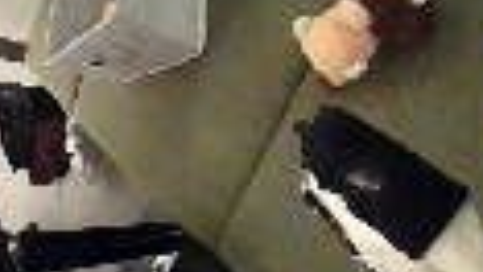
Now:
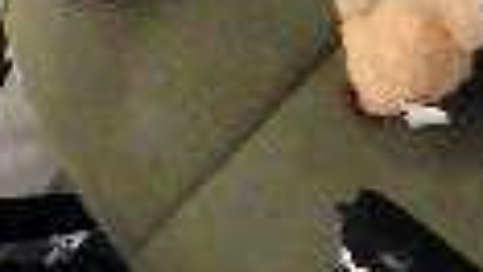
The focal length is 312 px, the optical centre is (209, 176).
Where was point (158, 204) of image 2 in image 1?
[229, 192]
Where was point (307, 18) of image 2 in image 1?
[289, 48]
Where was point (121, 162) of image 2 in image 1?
[197, 174]
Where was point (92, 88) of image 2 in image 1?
[165, 133]
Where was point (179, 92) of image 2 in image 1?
[226, 116]
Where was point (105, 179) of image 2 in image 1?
[187, 190]
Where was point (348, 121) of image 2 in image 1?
[329, 96]
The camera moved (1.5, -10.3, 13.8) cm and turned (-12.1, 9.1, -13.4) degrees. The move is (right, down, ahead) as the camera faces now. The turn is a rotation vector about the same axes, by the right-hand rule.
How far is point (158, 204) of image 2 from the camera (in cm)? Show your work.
In image 1: (229, 192)
Lens distortion: small
Corrected for the turn = (229, 192) rotated by (12.1, -9.1, 13.4) degrees = (183, 125)
Disparity in y = 125 - 204 = -79 px
Pixels from centre = 125 - 176 = -51 px
Depth = (focal length * move down - pixels from centre * move ahead) / disparity = (312 * (-10.3) - (-51) * 13.8) / (-79) = (-3213.6 - (-703.8)) / (-79) = -2509.8 / (-79) = 31.8 cm
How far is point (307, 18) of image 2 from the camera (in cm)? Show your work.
In image 1: (289, 48)
Lens distortion: too large to triangulate
Estimated depth: about 22.9 cm
